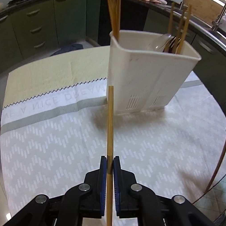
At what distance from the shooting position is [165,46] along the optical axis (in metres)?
0.210

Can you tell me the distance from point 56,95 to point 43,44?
1478mm

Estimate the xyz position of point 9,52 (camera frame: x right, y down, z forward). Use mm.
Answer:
(-1118, -704, 1087)

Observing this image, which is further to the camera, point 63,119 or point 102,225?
point 63,119

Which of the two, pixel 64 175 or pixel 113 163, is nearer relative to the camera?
pixel 113 163

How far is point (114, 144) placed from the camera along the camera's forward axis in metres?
0.249

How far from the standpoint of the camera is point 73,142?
24.2 cm

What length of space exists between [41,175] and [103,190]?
0.183 meters

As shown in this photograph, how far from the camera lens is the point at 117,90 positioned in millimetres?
216

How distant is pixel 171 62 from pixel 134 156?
171 millimetres

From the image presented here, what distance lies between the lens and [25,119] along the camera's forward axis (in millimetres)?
254

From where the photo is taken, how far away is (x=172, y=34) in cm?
76.7

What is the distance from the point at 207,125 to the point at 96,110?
0.953 ft

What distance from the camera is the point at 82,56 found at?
1.257 ft

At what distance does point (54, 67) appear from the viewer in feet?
1.144

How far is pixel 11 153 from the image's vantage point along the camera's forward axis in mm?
211

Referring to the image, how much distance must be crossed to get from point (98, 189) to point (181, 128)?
0.268 meters

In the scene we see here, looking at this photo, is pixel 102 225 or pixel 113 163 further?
pixel 102 225

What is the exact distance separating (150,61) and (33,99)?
0.264m

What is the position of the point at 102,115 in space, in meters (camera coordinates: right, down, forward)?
(-0.022, 0.004, 0.280)

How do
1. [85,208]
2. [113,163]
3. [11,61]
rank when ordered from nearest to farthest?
[85,208]
[113,163]
[11,61]

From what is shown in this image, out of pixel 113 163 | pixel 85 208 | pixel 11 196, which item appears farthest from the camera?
pixel 11 196

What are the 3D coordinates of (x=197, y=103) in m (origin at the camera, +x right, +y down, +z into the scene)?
(0.238, -0.032, 0.339)
